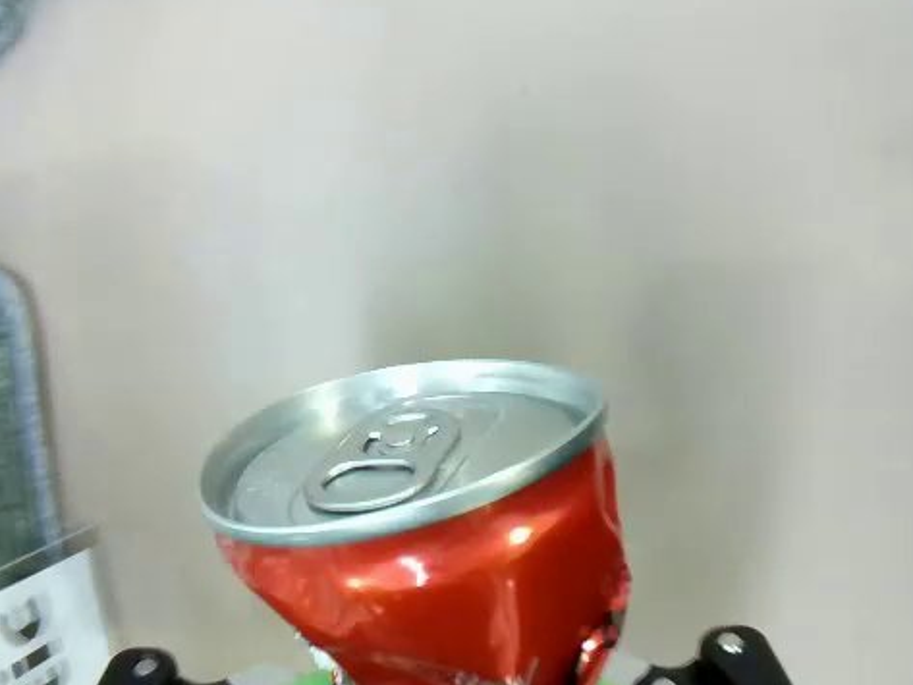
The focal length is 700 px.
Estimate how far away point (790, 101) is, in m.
0.180
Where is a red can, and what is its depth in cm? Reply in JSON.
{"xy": [419, 510], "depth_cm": 9.6}
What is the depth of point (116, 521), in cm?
21.0
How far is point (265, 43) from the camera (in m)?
0.180
